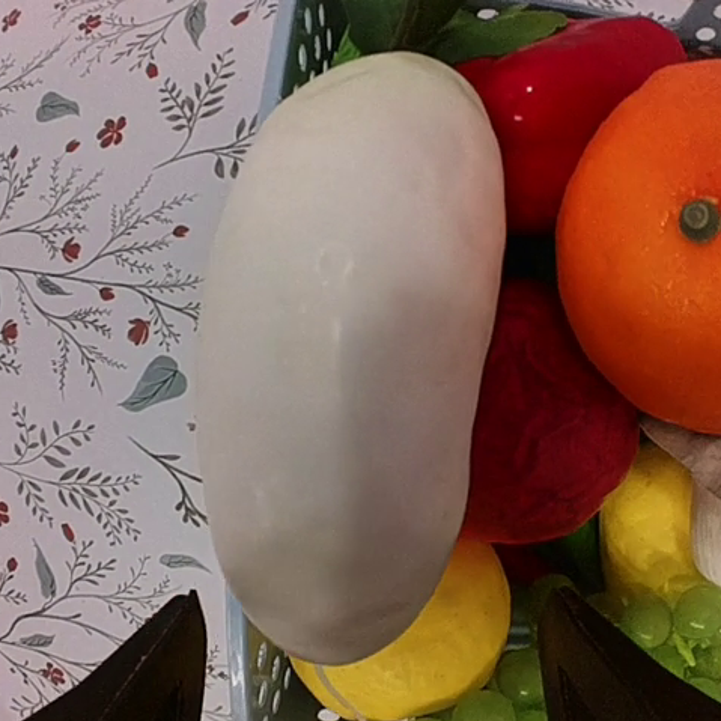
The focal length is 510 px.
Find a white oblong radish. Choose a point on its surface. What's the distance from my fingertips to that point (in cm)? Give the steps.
Where the fingertips would meet: pixel (371, 621), depth: about 9.3 cm
White oblong radish: pixel (348, 348), depth: about 7.6 cm
Ahead = object depth - fingertip depth = 7.6 - 9.3 = -1.7 cm
Right of the fingertips: about -0.4 cm
Down from the fingertips: about -5.4 cm
Straight-line distance = sqrt(ahead^2 + right^2 + down^2) = sqrt((-1.7)^2 + (-0.4)^2 + (-5.4)^2) = 5.7 cm
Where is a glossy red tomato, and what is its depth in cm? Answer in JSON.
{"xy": [566, 91], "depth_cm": 10.0}
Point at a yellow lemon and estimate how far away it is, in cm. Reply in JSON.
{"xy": [423, 647], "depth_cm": 12.2}
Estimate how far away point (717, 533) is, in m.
0.118
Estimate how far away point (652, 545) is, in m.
0.144
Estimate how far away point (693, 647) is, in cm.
12.6
